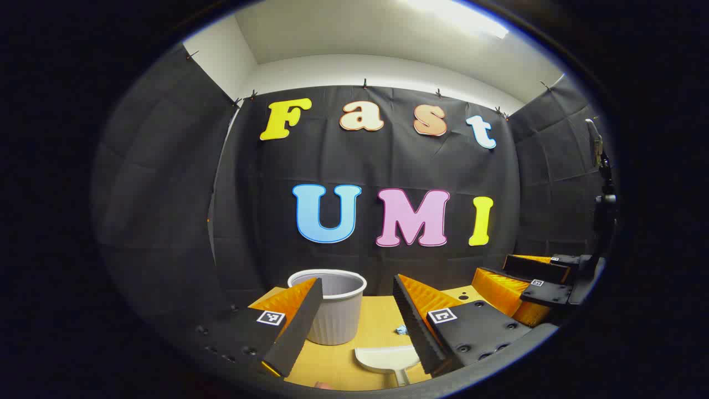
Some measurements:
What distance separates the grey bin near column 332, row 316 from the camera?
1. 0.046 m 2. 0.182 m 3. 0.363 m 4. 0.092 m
3
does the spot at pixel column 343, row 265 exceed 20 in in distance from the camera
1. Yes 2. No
1
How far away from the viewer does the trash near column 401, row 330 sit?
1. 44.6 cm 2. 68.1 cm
1
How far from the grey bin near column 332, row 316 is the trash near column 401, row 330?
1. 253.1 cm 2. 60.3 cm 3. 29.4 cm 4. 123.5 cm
3
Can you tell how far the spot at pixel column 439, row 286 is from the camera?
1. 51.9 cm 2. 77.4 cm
2
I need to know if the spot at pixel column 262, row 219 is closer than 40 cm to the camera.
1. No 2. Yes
1
